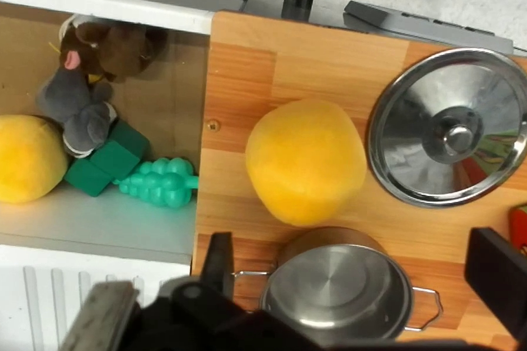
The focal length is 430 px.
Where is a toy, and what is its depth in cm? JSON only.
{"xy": [163, 181], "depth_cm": 34.3}
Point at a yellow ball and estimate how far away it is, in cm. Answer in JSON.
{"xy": [16, 153], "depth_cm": 30.8}
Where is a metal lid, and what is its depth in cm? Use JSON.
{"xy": [456, 112], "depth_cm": 23.9}
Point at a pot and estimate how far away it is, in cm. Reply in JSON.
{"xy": [338, 290], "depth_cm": 30.7}
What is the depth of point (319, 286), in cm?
30.5
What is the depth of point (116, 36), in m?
0.286
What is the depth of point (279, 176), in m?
0.216
